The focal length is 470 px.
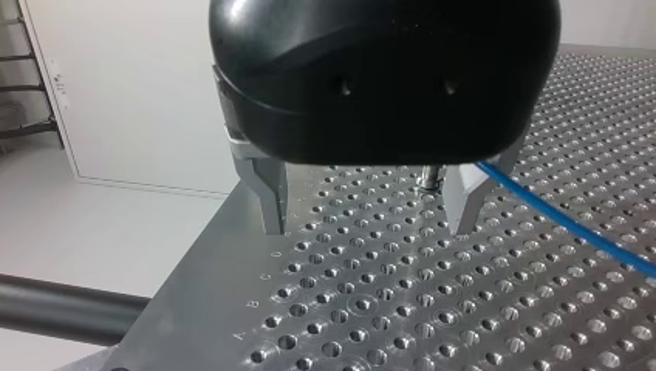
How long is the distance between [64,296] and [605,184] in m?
0.363

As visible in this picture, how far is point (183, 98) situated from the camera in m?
1.397

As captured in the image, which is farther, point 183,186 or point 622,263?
point 183,186

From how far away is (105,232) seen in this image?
1.388 m

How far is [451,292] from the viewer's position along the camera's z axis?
0.240 meters

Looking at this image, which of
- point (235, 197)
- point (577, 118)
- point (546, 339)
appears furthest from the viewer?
point (577, 118)

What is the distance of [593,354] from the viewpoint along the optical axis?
0.209 metres

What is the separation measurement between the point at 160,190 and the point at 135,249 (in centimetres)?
31.7

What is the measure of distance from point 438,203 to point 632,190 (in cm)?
14.4

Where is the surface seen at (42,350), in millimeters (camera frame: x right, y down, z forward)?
(-645, 333, 1044)

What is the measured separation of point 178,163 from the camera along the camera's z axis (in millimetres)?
1521

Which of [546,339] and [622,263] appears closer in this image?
[546,339]

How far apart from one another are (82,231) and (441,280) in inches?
55.07

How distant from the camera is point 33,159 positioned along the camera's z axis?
5.754 ft

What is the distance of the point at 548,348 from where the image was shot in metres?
0.212

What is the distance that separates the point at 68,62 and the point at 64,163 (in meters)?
0.474

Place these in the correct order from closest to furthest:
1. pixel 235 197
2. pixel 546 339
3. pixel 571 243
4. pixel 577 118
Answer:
pixel 546 339 < pixel 571 243 < pixel 235 197 < pixel 577 118

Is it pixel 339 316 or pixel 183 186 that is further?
pixel 183 186

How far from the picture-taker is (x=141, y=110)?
4.739ft

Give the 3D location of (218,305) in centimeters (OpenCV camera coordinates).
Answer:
(-5.6, 5.1, 22.9)

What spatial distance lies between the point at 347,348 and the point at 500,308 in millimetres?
81

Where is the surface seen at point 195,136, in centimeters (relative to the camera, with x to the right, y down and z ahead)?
(-42.7, -19.7, 145.9)

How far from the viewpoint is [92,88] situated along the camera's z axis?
1438mm
